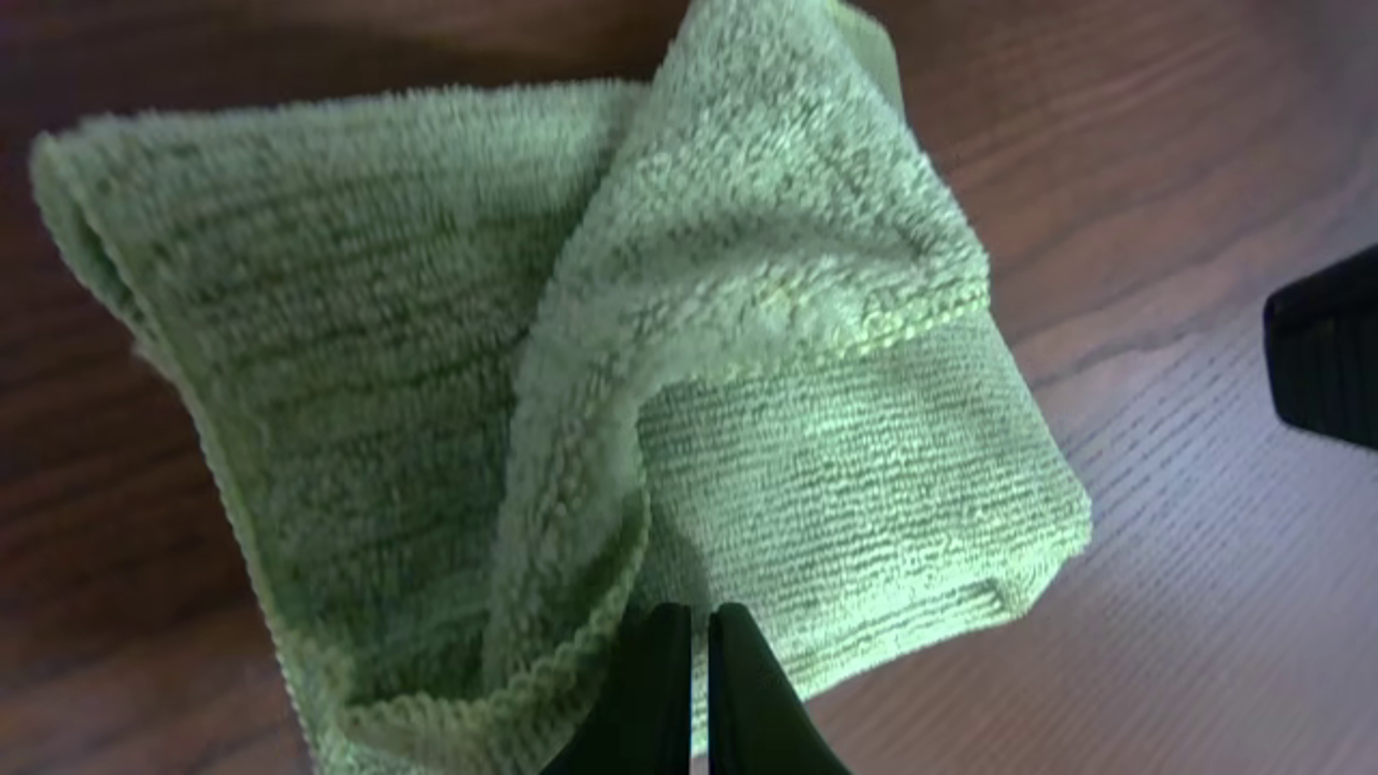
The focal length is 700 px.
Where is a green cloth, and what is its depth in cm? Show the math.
Location: (567, 332)
Edge pixels: (223, 493), (960, 215)
Span in pixels = sqrt((960 - 223)^2 + (493 - 215)^2) = 788 px
Actual span: about 9.7 cm
Depth = focal length * actual span / span in pixels = 700 * 9.7 / 788 = 8.6 cm
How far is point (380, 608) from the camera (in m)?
0.09
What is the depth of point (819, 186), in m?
0.10
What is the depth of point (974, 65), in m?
0.20
